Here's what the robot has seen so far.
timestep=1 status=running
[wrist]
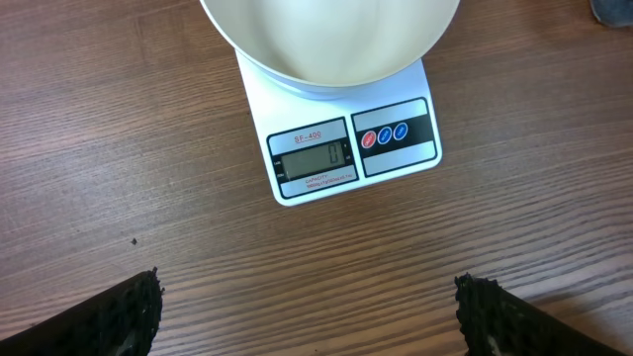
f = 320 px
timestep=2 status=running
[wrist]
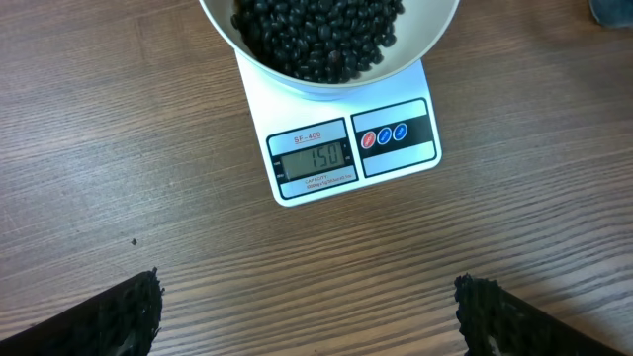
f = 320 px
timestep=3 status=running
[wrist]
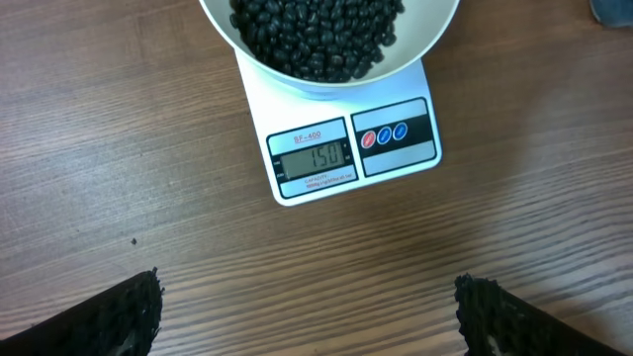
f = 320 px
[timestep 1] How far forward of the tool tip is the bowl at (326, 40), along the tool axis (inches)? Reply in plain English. About 8.1 in.
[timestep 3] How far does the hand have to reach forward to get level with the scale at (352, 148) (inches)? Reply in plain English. 7.3 in from the fingertips.
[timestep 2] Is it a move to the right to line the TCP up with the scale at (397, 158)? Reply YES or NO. YES.
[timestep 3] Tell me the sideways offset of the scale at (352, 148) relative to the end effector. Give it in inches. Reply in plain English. Around 1.2 in right.
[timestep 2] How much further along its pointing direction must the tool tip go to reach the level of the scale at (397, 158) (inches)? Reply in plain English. Approximately 7.4 in.
